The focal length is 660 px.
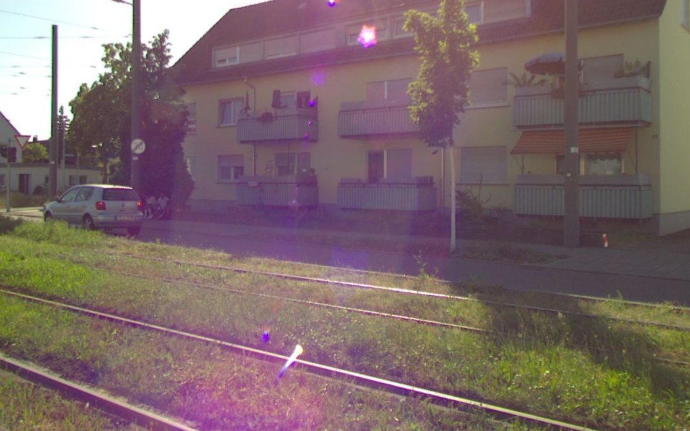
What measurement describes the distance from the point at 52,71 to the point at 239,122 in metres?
12.0

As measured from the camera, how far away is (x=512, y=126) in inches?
863

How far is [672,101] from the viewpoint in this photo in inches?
873

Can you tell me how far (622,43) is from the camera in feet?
69.5

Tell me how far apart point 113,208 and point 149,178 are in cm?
1159

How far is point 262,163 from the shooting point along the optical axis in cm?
3050

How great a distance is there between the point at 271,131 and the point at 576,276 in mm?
18350

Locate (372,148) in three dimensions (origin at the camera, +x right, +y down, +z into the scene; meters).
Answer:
(1.11, -2.66, 26.84)

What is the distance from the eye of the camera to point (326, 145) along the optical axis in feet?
92.7

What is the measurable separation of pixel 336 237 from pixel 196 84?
16320mm

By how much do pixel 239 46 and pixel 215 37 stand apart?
6257 millimetres

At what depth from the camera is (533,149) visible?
21119mm

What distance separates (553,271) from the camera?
12740 mm

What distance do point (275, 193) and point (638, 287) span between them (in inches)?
750

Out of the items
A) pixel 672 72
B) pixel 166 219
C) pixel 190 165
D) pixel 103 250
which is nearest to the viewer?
pixel 103 250

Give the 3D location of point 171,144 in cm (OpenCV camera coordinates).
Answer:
(-803, -318, 2960)

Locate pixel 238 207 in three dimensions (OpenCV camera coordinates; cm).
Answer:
(-488, -33, 2962)

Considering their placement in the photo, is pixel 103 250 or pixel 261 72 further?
pixel 261 72

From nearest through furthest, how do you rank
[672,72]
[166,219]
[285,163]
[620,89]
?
1. [620,89]
2. [672,72]
3. [166,219]
4. [285,163]

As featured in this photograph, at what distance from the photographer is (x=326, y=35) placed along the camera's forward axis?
28.5 meters

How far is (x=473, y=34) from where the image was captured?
14764 millimetres

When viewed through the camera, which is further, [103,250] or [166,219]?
[166,219]
